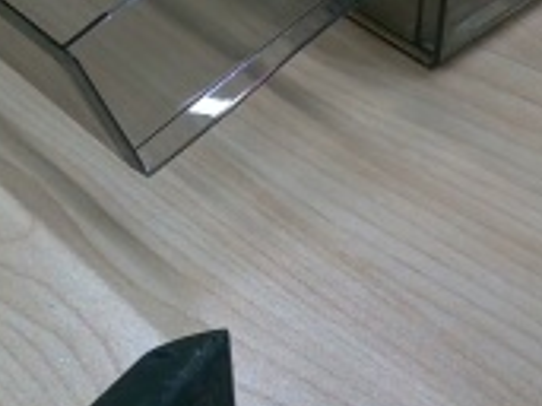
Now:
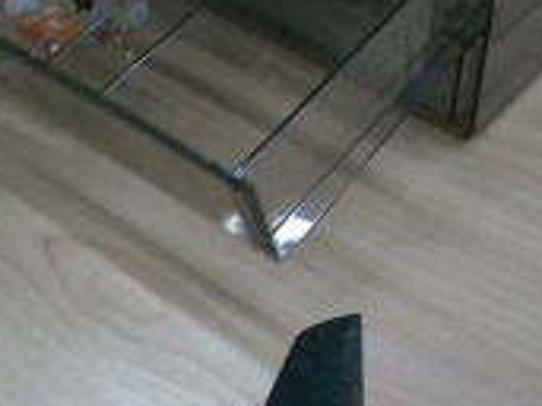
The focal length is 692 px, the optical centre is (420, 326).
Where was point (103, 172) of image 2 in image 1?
[3, 70]
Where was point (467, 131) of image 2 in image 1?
[434, 59]
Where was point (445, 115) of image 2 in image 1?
[408, 38]
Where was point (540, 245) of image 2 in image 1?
[497, 197]
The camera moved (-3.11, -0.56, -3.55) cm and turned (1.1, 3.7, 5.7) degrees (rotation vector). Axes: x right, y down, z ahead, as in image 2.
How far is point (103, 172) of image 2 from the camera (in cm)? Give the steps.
Match in image 1: (3, 70)
Lens distortion: small
Without the rotation = (3, 70) rotated by (-1.1, -3.7, -5.7) degrees = (-81, 121)
Parallax in x = -81 - 103 = -184 px
Pixels from centre = -81 - 420 = -501 px
Depth = (focal length * move right - pixels from centre * move ahead) / parallax = (692 * (-3.11) - (-501) * (-3.55)) / (-184) = (-2152.12 - 1778.55) / (-184) = -3930.67 / (-184) = 21.4 cm
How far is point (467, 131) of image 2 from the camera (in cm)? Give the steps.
Match in image 1: (434, 59)
Lens distortion: small
Without the rotation = (434, 59) rotated by (-1.1, -3.7, -5.7) degrees = (364, 76)
Parallax in x = 364 - 467 = -103 px
Pixels from centre = 364 - 420 = -56 px
Depth = (focal length * move right - pixels from centre * move ahead) / parallax = (692 * (-3.11) - (-56) * (-3.55)) / (-103) = (-2152.12 - 198.8) / (-103) = -2350.92 / (-103) = 22.8 cm
